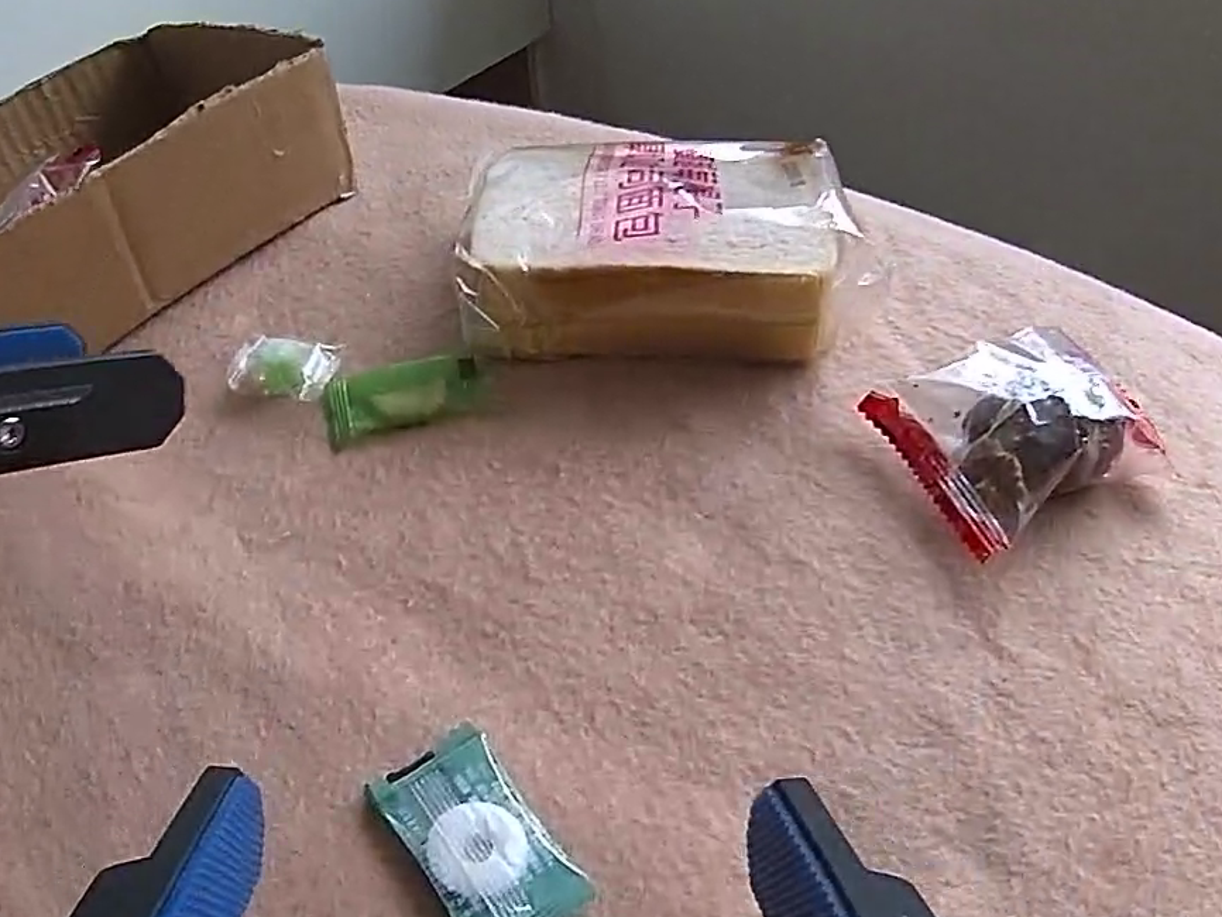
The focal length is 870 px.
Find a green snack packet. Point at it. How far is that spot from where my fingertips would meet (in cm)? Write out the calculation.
Where the fingertips would meet: pixel (504, 802), depth ~ 12.9 cm
Green snack packet: pixel (503, 878), depth ~ 14.9 cm
Forward = object depth - fingertip depth = 14.9 - 12.9 = 2.0 cm
Right of the fingertips ~ 0.0 cm
Down from the fingertips ~ 2.0 cm
Straight-line distance = sqrt(forward**2 + right**2 + down**2) = sqrt(2.0**2 + 0.0**2 + 2.0**2) = 2.8 cm
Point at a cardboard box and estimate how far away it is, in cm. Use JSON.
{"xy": [220, 126], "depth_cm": 25.4}
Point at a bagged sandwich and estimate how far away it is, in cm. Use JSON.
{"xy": [589, 247], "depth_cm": 21.0}
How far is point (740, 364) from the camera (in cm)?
23.2
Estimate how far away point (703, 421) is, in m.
0.221
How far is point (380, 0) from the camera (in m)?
0.572
